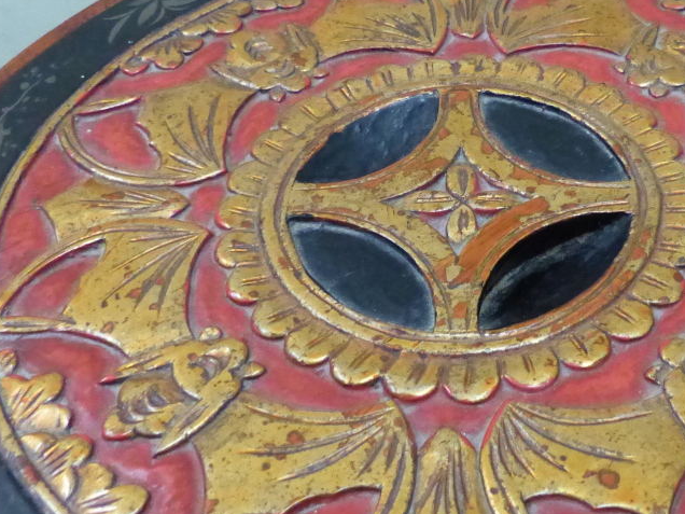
What's the grasp width for the black cut-out opening seen at [363, 273], in cm? ~2.0 cm.
How much distance separates the camera from the black cut-out opening seen at [363, 273], in cm? ~40.9 cm.
